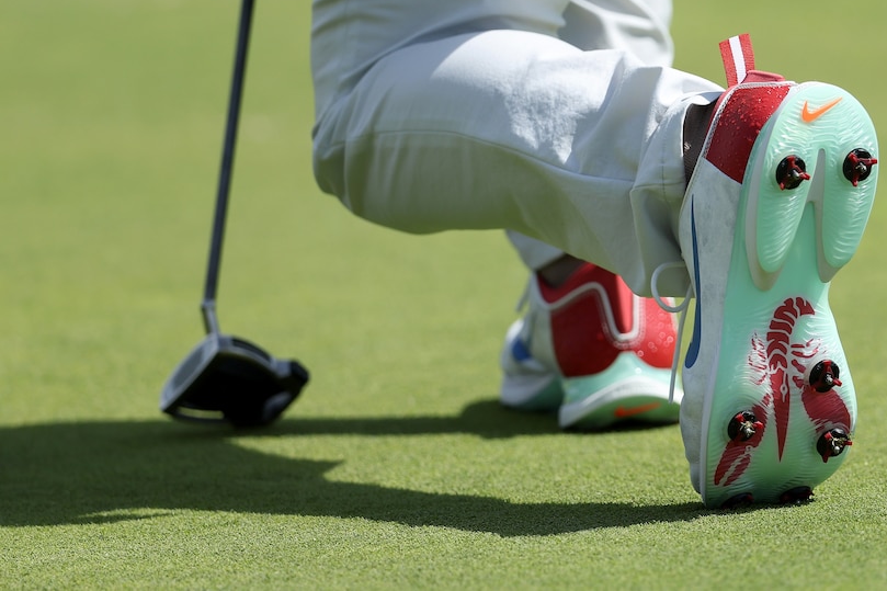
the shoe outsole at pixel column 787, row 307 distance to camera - 1.2 m
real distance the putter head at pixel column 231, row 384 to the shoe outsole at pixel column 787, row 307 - 0.6 m
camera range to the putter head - 1.7 m
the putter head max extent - 0.1 m
